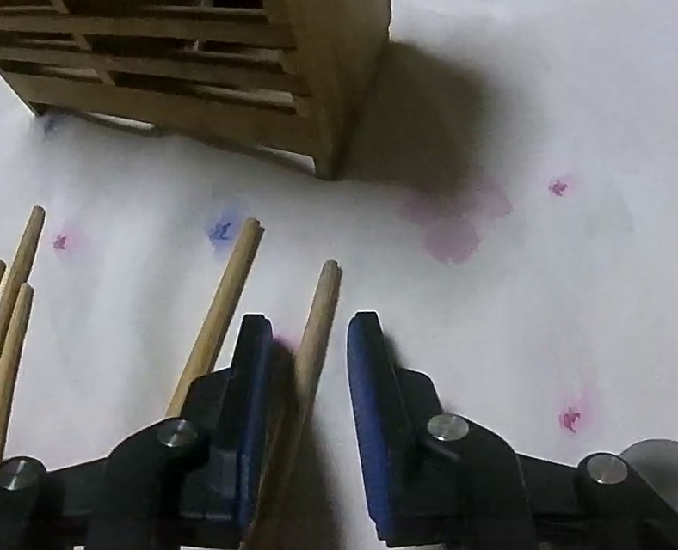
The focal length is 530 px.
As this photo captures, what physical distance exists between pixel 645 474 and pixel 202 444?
0.10 meters

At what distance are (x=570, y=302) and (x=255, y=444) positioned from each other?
84 mm

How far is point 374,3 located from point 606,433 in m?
0.13

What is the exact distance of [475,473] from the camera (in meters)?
0.07

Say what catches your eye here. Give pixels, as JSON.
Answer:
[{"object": "spoon", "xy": [673, 491]}]

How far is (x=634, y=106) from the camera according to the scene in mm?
143

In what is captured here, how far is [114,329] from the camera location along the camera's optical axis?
0.459 ft

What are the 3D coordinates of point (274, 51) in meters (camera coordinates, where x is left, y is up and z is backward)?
(0.015, 0.052, -0.114)

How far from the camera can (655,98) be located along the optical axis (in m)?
0.14

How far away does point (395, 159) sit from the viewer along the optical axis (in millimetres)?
149

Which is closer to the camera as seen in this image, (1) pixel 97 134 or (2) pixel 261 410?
(2) pixel 261 410

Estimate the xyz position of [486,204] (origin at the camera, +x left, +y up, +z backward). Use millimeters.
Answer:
(-40, 18, -138)

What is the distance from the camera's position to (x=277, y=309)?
0.14 metres

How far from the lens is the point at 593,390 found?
0.11 meters

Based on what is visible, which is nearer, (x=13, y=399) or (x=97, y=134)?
(x=13, y=399)

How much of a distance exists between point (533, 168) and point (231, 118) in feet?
0.29

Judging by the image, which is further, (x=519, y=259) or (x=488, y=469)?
(x=519, y=259)

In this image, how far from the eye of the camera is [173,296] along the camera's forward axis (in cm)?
14.2
